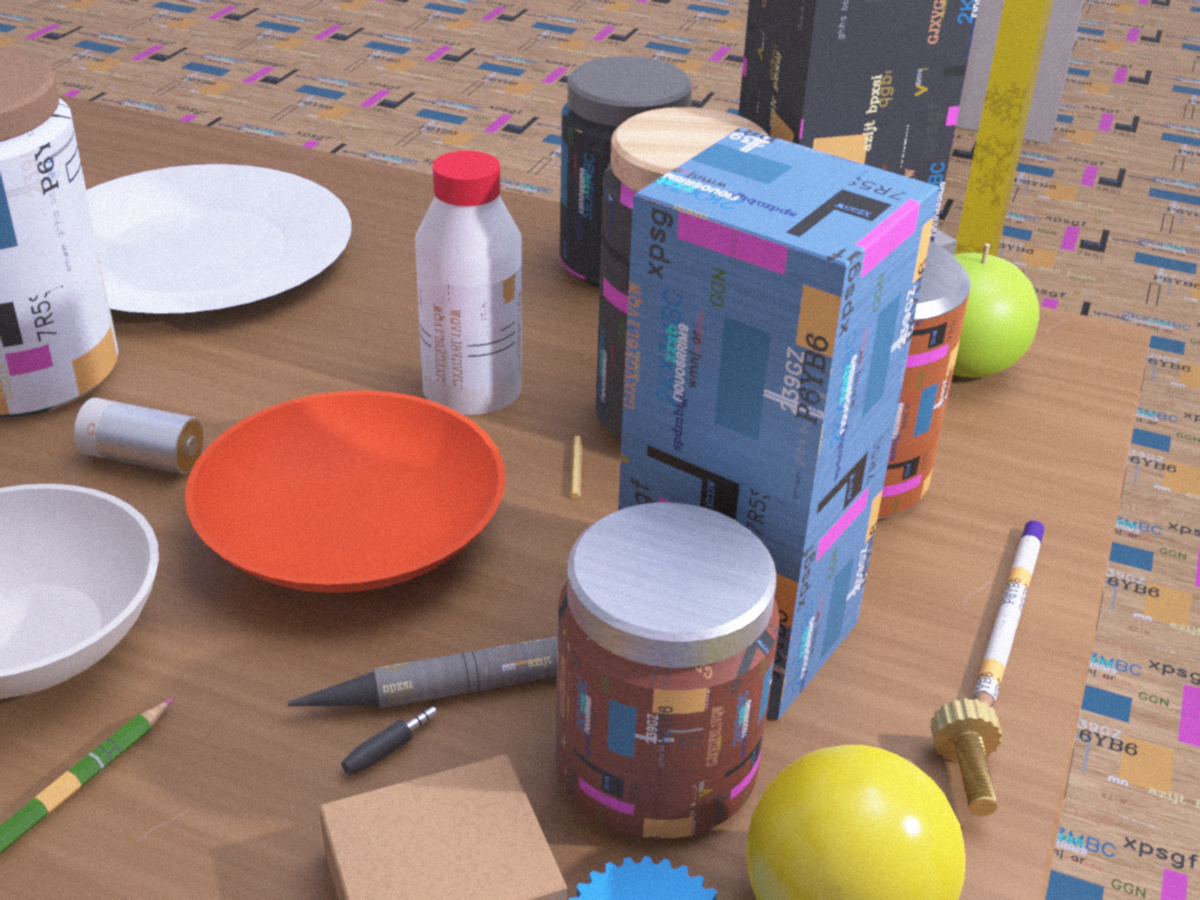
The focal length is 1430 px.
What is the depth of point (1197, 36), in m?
3.855
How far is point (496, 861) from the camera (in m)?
0.448
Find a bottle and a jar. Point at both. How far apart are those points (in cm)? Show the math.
Bottle: pixel (469, 288), depth ≈ 64.6 cm
Jar: pixel (664, 668), depth ≈ 44.0 cm
Offset across the image ≈ 16.1 cm
Depth offset = 64.6 − 44.0 = 20.6 cm
Total distance = √(offset across the image² + depth offset²) = √(16.1² + 20.6²) = 26.1 cm
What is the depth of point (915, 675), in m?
0.555
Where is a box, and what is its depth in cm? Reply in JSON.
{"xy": [774, 363], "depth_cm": 45.2}
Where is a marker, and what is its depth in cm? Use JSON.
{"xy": [442, 676], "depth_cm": 52.9}
